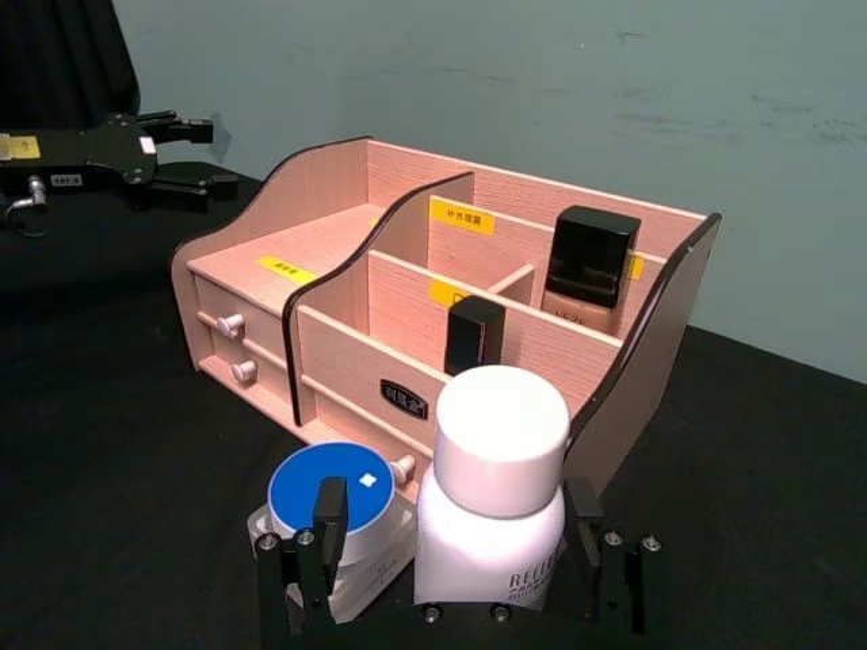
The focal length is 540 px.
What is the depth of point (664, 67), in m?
0.417
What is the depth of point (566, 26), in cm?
45.0
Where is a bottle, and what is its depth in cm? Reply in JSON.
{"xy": [489, 507], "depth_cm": 13.6}
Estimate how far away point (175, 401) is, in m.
0.354
